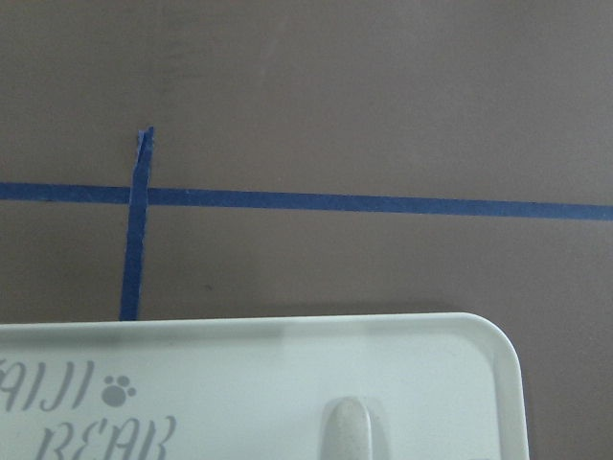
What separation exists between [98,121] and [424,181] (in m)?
0.194

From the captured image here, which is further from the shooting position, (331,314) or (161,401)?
(331,314)

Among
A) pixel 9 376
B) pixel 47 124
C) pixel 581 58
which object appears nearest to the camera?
pixel 9 376

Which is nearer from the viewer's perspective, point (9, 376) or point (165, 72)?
point (9, 376)

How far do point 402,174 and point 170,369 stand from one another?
17.1cm

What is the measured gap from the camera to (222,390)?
0.761 feet

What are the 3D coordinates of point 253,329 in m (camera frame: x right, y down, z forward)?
(-0.028, 0.051, 0.236)

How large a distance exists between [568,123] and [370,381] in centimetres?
21.3

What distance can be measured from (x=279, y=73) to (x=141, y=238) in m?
0.128

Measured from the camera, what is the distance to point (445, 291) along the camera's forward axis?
10.27 inches

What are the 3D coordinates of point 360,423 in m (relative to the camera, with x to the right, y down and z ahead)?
(0.028, 0.100, 0.234)

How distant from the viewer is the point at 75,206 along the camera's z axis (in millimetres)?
242

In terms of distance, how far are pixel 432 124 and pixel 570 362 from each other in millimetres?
166

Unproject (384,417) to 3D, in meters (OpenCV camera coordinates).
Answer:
(0.042, 0.100, 0.240)

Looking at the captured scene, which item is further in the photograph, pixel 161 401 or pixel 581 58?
pixel 581 58

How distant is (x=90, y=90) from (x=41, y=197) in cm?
6.7

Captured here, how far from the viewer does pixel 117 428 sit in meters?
0.221

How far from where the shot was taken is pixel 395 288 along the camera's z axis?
257 millimetres

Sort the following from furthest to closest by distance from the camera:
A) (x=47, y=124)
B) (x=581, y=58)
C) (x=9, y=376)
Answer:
(x=581, y=58)
(x=47, y=124)
(x=9, y=376)

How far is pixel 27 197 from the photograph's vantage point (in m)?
0.239

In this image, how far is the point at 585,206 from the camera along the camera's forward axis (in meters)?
0.284

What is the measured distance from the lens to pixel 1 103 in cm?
24.7

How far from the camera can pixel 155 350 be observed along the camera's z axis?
0.758ft
